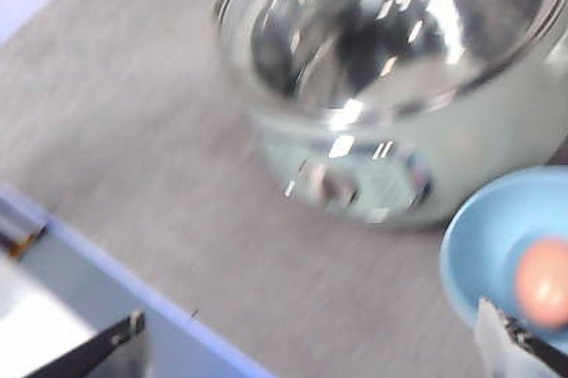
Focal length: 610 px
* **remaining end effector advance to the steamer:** 399 mm
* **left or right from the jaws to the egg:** right
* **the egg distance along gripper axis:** 207 mm
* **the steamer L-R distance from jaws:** 82 mm to the right
